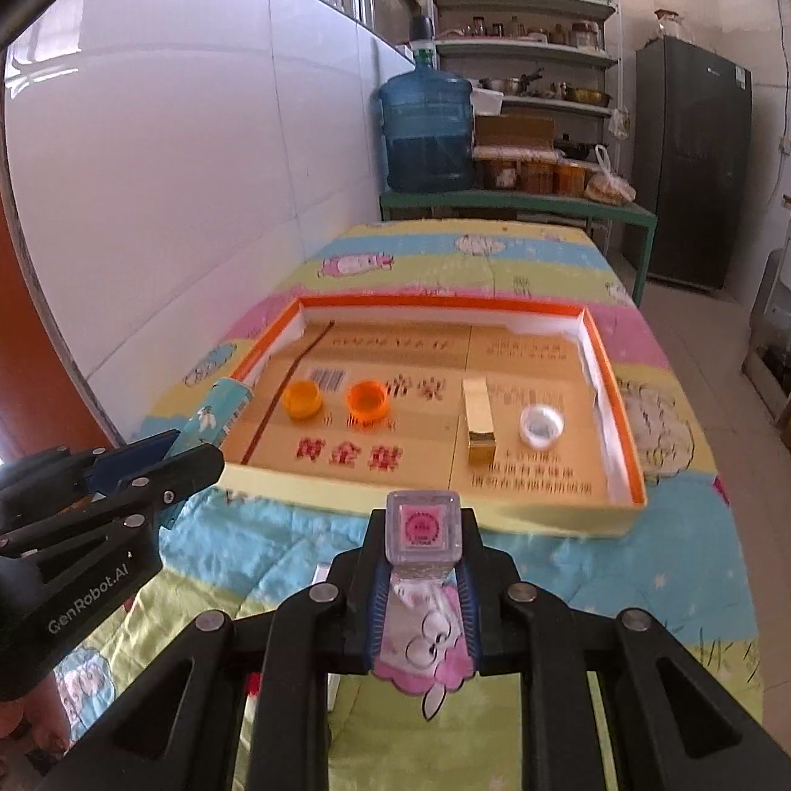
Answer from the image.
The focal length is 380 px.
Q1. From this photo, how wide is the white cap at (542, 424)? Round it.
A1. About 3 cm, judging by the image.

